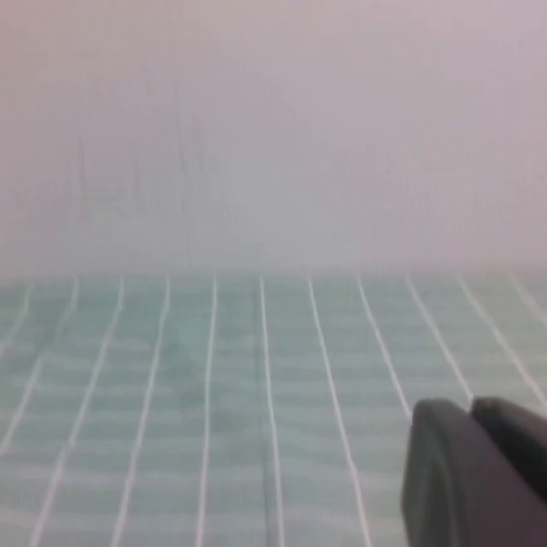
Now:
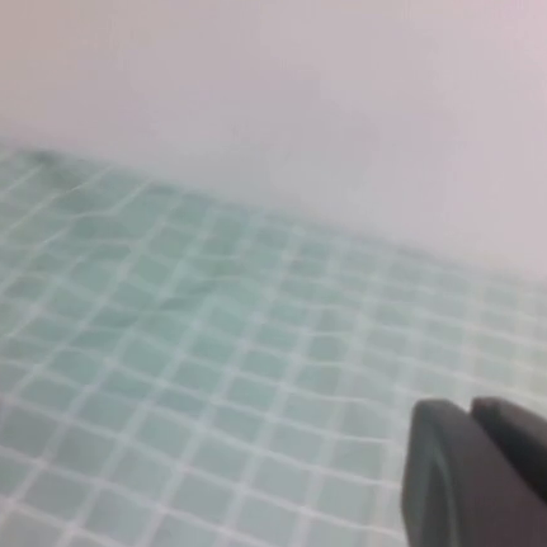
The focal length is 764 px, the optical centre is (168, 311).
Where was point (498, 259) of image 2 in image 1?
[323, 271]
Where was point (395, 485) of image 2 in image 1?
[289, 469]
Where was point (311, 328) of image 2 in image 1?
[159, 360]
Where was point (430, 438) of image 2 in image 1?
on the gripper
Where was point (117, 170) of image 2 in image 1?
out of view
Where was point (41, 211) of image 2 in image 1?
out of view
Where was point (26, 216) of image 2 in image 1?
out of view
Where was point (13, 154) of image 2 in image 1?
out of view
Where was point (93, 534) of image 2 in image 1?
out of view
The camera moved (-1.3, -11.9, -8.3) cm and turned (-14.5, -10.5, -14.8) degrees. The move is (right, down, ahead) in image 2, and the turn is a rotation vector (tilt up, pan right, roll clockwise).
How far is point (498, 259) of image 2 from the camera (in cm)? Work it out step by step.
In image 1: (323, 271)
Lens distortion: small
With the camera's turn undone = (323, 271) rotated by (14.5, 10.5, 14.8) degrees = (517, 129)
Parallax in y = 129 - 259 = -130 px
Pixels from centre = 129 - 311 = -182 px
Depth = (focal length * move down - pixels from centre * move ahead) / parallax = (764 * (-11.9) - (-182) * (-8.3)) / (-130) = (-9091.6 - 1510.6) / (-130) = -10602.2 / (-130) = 81.6 cm
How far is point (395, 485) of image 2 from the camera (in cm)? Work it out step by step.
In image 1: (289, 469)
Lens distortion: small
With the camera's turn undone = (289, 469) rotated by (14.5, 10.5, 14.8) degrees = (412, 322)
Parallax in y = 322 - 485 = -163 px
Pixels from centre = 322 - 311 = 11 px
Depth = (focal length * move down - pixels from centre * move ahead) / parallax = (764 * (-11.9) - 11 * (-8.3)) / (-163) = (-9091.6 - (-91.3)) / (-163) = -9000.3 / (-163) = 55.2 cm
